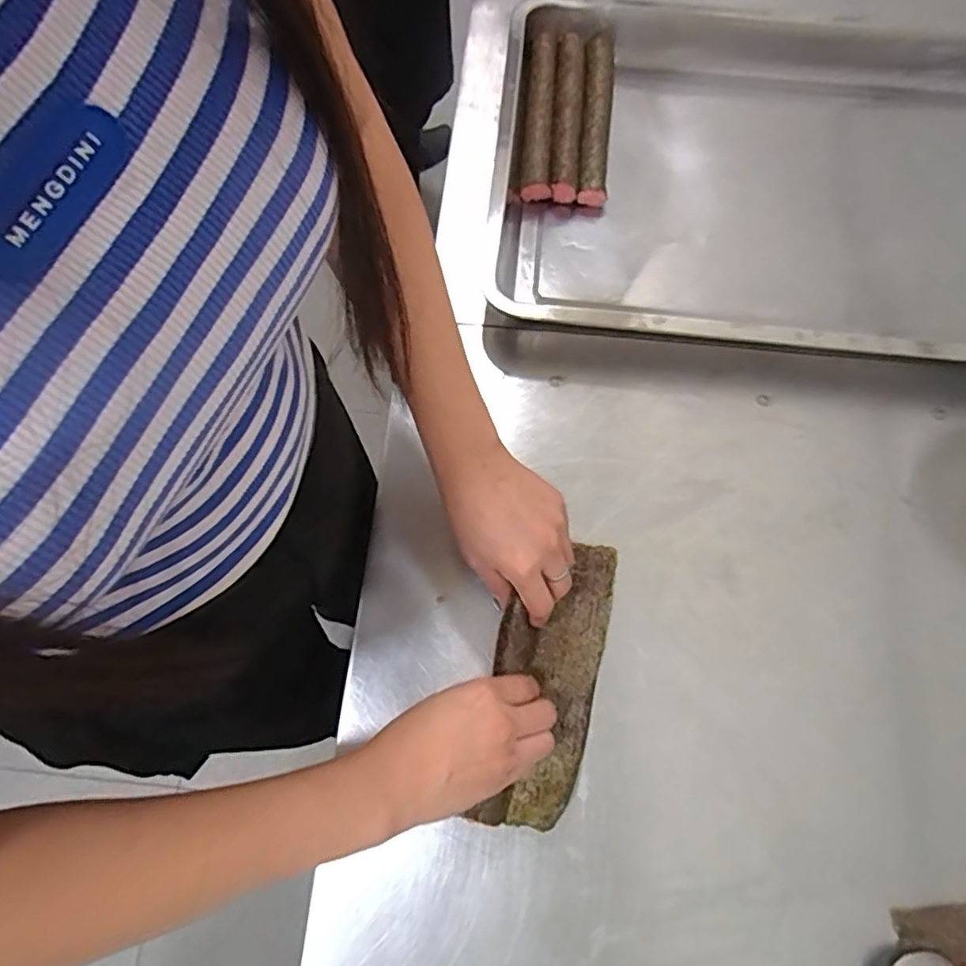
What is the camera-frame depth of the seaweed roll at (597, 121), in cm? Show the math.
Opposite edges: (601, 31), (592, 208)
Real size across the view ≈ 18.0 cm
Size in the image = √((601 - 592)² + (208 - 31)²) = 177 px
Focal length ≈ 630 px
Distance = focal length × real size / size in the image = 630 × 18.0 / 177 = 64.1 cm
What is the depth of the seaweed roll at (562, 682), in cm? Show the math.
Opposite edges: (573, 544), (519, 826)
Real size across the view ≈ 20.5 cm
Size in the image = √((573 - 519)² + (826 - 544)²) = 287 px
Distance = focal length × real size / size in the image = 630 × 20.5 / 287 = 45.0 cm
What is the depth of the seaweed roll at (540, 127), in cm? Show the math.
Opposite edges: (541, 30), (534, 202)
Real size across the view ≈ 17.2 cm
Size in the image = √((541 - 534)² + (202 - 30)²) = 172 px
Distance = focal length × real size / size in the image = 630 × 17.2 / 172 = 63.0 cm
